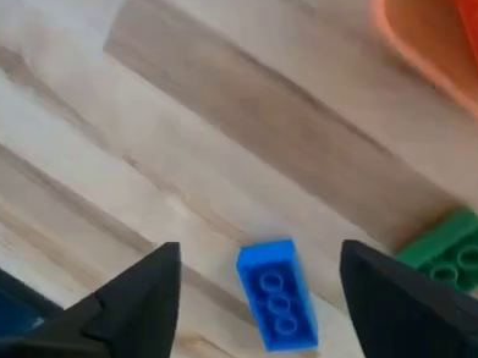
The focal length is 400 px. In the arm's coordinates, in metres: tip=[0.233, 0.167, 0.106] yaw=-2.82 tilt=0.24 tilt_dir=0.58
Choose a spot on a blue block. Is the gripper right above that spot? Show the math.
Blue block: pixel (278, 295)
Going straight down, the gripper lands at: (298, 138)
Error right in the picture ≈ -0.003 m
Error up in the picture ≈ -0.086 m
Picture right, in the arm's axes = (cos(yaw), sin(yaw)) = (cos(-2.82), sin(-2.82)) = (-0.949, -0.316)
Picture up, in the arm's axes = (-sin(yaw), cos(yaw)) = (0.316, -0.949)
Move = error right × picture right + error up × picture up = -0.003 × (-0.949, -0.316) + (-0.086) × (0.316, -0.949) = (-0.024, 0.083) m
Goal = tip + move = (0.233, 0.167) + (-0.024, 0.083) = (0.209, 0.250) m
Length of the move = √((-0.024)² + 0.083²) = 0.086 m
Lined up (within 0.02 m)? 0.086 ≥ 0.02, so no
